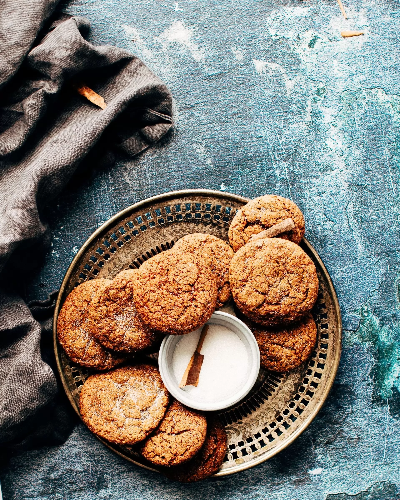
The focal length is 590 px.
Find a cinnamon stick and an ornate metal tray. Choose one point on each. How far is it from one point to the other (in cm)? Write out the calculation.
Cinnamon stick: pixel (195, 363), depth: about 51.1 cm
Ornate metal tray: pixel (271, 389), depth: about 53.7 cm
Offset across the image: about 7.5 cm
Depth offset = 53.7 - 51.1 = 2.6 cm
Straight-line distance = sqrt(offset across the image^2 + depth offset^2) = sqrt(7.5^2 + 2.6^2) = 7.9 cm
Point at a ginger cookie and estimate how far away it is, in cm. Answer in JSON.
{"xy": [273, 281], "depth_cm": 49.5}
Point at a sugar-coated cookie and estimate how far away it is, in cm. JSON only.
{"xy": [81, 329], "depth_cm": 52.0}
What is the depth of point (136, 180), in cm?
57.9
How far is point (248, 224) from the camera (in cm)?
51.2
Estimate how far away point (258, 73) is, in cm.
58.7
